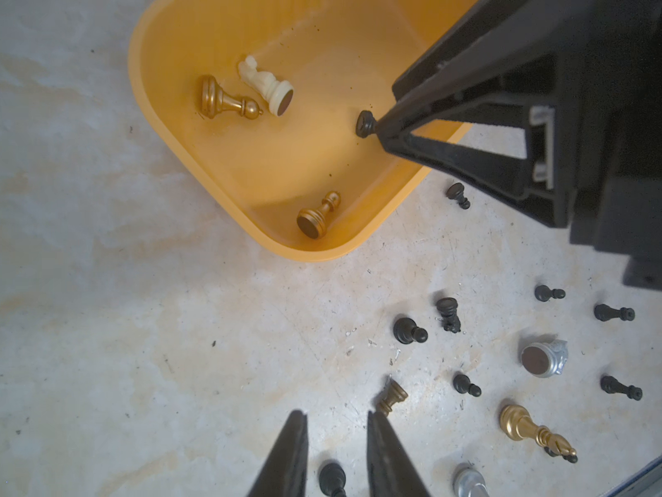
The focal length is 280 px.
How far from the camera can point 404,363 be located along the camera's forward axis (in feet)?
0.772

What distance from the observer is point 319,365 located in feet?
0.710

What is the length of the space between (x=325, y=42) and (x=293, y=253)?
0.186m

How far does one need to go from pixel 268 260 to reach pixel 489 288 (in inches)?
8.12

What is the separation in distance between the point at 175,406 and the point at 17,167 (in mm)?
179

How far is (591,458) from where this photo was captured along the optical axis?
0.919ft

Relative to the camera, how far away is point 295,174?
22.3 cm

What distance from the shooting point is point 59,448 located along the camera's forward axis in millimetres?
168

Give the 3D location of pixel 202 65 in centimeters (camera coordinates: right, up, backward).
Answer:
(-8.7, 11.6, -19.2)

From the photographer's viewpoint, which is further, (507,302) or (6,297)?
(507,302)

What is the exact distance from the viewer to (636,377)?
306 millimetres

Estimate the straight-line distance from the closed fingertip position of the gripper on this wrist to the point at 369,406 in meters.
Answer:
0.150

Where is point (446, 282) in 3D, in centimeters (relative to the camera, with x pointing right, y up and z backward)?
(10.5, -3.0, -25.3)

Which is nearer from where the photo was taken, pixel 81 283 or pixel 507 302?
pixel 81 283

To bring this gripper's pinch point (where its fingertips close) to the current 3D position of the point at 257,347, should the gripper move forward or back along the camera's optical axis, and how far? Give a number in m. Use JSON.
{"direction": "forward", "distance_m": 0.112}

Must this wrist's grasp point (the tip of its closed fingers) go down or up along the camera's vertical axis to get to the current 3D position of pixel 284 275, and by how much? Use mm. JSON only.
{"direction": "up", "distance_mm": 33}

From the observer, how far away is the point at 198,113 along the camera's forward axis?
0.205 m

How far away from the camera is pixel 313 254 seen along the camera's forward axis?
6.22 inches

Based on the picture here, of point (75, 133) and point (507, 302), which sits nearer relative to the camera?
point (75, 133)

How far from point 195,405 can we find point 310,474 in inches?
3.95

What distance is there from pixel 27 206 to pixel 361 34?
278mm

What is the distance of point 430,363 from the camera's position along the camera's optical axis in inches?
9.53

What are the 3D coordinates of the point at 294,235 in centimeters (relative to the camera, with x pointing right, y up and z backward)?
(-2.8, 0.9, -21.7)

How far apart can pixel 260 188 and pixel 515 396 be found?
29.2cm

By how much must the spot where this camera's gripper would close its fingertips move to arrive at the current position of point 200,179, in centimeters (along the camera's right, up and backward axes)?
(-6.7, 8.7, -5.3)
